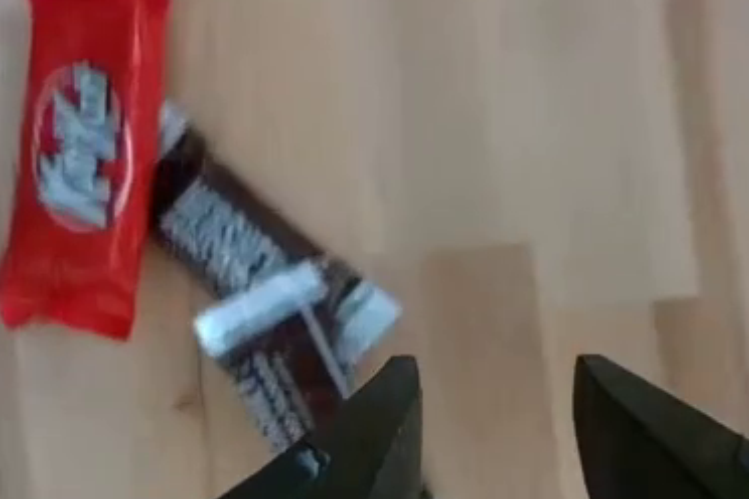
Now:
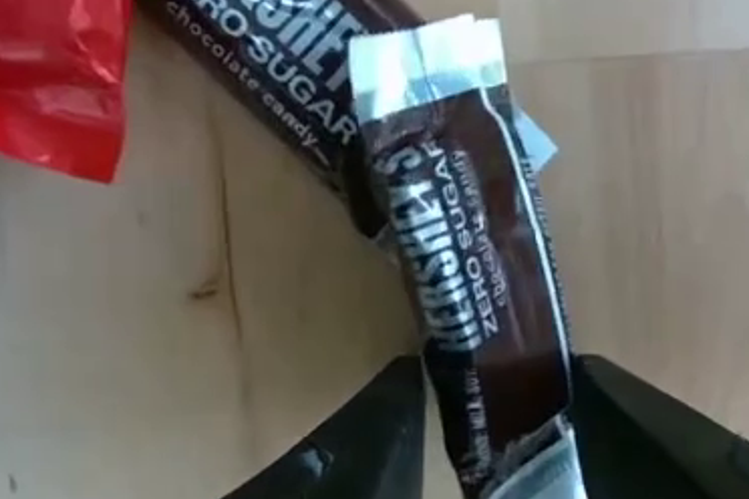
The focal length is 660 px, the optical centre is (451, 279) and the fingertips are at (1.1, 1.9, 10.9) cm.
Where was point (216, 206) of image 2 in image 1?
[190, 352]
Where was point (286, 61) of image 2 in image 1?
[229, 273]
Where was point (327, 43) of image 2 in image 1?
[252, 258]
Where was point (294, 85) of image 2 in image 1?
[233, 286]
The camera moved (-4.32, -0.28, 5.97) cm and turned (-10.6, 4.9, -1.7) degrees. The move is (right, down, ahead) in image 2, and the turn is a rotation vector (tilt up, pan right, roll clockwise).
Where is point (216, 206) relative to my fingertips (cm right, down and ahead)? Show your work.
Match in image 1: (190, 352)
Lens distortion: small
Corrected for the turn = (190, 352) rotated by (10.6, -4.9, 1.7) degrees = (123, 221)
Disparity in x = 123 - 216 = -93 px
Pixels from centre = 123 - 451 = -328 px
Depth = (focal length * move right - pixels from centre * move ahead) / disparity = (660 * (-4.32) - (-328) * 5.97) / (-93) = (-2851.2 - (-1958.16)) / (-93) = -893.04 / (-93) = 9.6 cm
Right of the camera = (x - centre x) * depth / focal length = (216 - 451) * 9.6 / 660 = -3.4 cm
Down from the camera = (y - centre y) * depth / focal length = (206 - 279) * 9.6 / 660 = -1.1 cm
From the fingertips = (right, down, depth) - fingertips = (-3.4, -1.1, 9.6) - (1.1, 1.9, 10.9) = (-4.5, -3.0, -1.3) cm
If I closed now, would that point be between the fingertips? no
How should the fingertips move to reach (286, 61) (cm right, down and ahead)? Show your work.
Match in image 1: (229, 273)
Lens distortion: small
Corrected for the turn = (229, 273) rotated by (10.6, -4.9, 1.7) degrees = (161, 139)
Disparity in x = 161 - 286 = -125 px
Pixels from centre = 161 - 451 = -290 px
Depth = (focal length * move right - pixels from centre * move ahead) / disparity = (660 * (-4.32) - (-290) * 5.97) / (-125) = (-2851.2 - (-1731.3)) / (-125) = -1119.9 / (-125) = 9.0 cm
Right of the camera = (x - centre x) * depth / focal length = (286 - 451) * 9.0 / 660 = -2.2 cm
Down from the camera = (y - centre y) * depth / focal length = (61 - 279) * 9.0 / 660 = -3.0 cm
From the fingertips = (right, down, depth) - fingertips = (-2.2, -3.0, 9.0) - (1.1, 1.9, 10.9) = (-3.3, -4.9, -1.9) cm
If I closed now, would that point be between the fingertips? no
